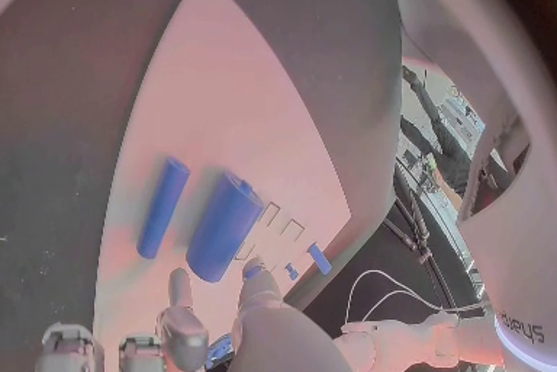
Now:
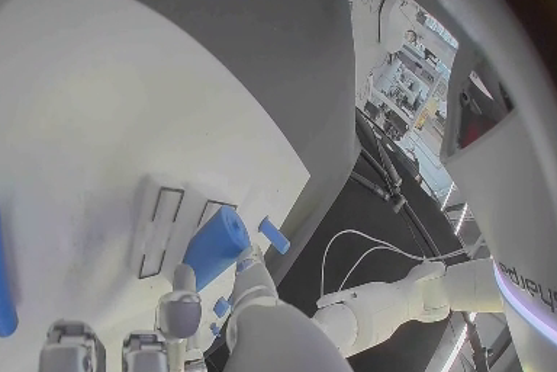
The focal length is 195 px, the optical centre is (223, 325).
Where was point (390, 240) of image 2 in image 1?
[412, 287]
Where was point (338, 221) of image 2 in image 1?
[368, 261]
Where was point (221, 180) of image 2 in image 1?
[295, 206]
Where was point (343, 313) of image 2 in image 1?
[363, 340]
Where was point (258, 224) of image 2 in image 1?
[308, 246]
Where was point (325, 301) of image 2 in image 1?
[349, 328]
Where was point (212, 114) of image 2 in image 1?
[303, 161]
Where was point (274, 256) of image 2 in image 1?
[310, 278]
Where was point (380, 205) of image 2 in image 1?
[407, 254]
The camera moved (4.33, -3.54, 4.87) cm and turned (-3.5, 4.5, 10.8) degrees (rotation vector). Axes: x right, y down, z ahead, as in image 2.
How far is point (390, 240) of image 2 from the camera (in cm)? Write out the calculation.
Match in image 1: (412, 287)
Lens distortion: too large to triangulate
Estimated depth ≈ 50.0 cm
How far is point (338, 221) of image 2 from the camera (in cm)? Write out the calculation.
Match in image 1: (368, 261)
Lens distortion: too large to triangulate
Estimated depth ≈ 58.2 cm
